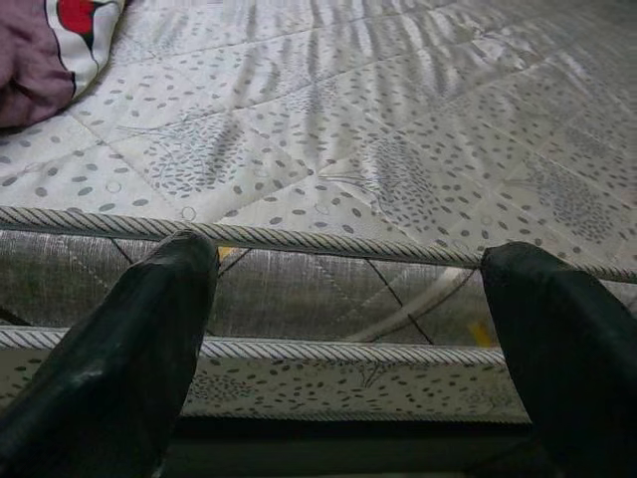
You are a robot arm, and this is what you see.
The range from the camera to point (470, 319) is 272 millimetres.
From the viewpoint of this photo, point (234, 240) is 237 millimetres away.
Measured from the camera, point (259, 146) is 304 millimetres away.
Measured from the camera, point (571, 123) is 455 millimetres away.
